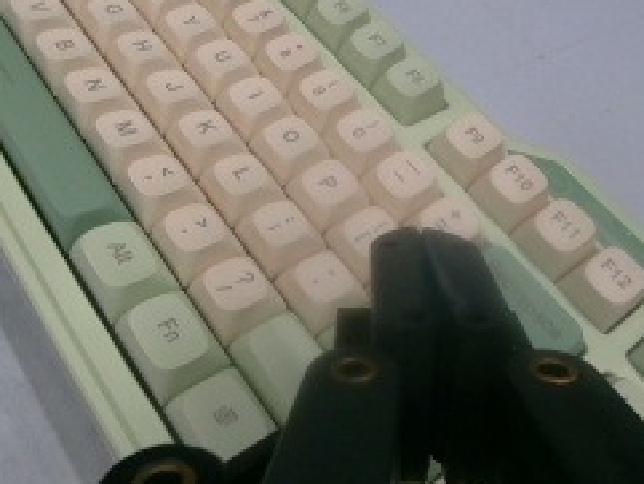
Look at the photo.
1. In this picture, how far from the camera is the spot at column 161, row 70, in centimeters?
18.0 centimeters
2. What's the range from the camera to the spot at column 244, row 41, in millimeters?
191 millimeters
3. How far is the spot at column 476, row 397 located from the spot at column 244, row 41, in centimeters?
15.0 centimeters
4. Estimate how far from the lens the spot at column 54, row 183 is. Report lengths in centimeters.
15.0 centimeters
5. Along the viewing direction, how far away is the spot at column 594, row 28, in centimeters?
29.5 centimeters
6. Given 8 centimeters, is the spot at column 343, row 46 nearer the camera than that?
No
